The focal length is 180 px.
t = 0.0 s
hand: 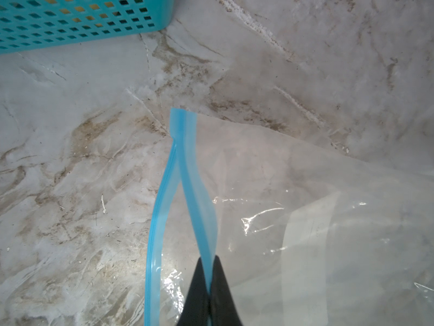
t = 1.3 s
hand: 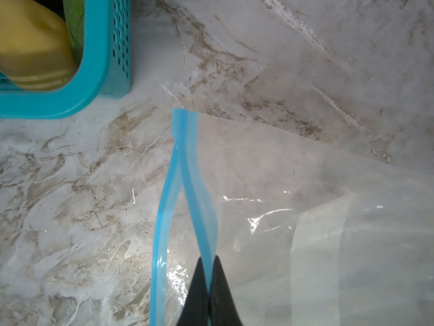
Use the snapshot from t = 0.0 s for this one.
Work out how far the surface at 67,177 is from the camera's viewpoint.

18.7 cm

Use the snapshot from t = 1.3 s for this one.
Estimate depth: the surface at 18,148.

19.5 cm

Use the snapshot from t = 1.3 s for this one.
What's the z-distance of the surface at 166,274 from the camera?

20.5 cm

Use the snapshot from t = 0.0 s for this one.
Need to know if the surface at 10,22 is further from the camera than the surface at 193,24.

No

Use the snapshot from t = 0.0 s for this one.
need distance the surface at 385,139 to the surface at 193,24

24.4 cm

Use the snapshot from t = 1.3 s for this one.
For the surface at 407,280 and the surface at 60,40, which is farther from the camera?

The surface at 407,280

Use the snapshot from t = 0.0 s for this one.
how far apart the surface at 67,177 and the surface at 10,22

12.9 cm

